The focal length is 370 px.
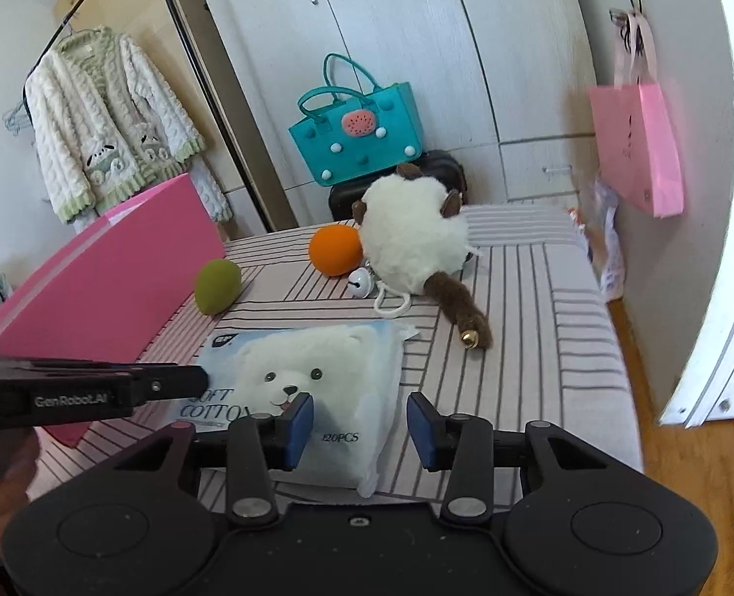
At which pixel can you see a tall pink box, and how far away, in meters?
(119, 275), 0.260 meters

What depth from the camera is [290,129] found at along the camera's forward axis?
32.21 inches

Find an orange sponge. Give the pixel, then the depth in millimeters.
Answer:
[335, 250], 260 millimeters

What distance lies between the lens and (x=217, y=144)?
3.761 ft

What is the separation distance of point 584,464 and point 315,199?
1.14 meters

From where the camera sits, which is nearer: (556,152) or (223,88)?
(556,152)

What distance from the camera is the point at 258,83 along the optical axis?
912mm

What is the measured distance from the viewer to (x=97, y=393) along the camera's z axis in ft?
0.37

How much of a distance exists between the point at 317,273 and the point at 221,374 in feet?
0.42

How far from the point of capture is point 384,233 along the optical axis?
0.21 meters

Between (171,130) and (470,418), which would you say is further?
(171,130)

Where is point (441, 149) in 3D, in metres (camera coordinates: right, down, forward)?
(0.214, -0.428, 0.973)

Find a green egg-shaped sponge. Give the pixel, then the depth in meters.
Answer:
(217, 287), 0.278 meters

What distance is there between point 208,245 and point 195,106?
1.02 m

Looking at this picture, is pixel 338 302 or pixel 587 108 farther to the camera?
pixel 587 108

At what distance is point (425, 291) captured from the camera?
0.702ft

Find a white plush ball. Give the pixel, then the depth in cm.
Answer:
(412, 241), 20.7 cm

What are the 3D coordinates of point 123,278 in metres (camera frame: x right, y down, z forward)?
(-0.210, -0.020, 0.264)

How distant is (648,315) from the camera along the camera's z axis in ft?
2.46

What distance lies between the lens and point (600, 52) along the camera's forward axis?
25.81 inches

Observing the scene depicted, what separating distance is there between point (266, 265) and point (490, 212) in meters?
0.21
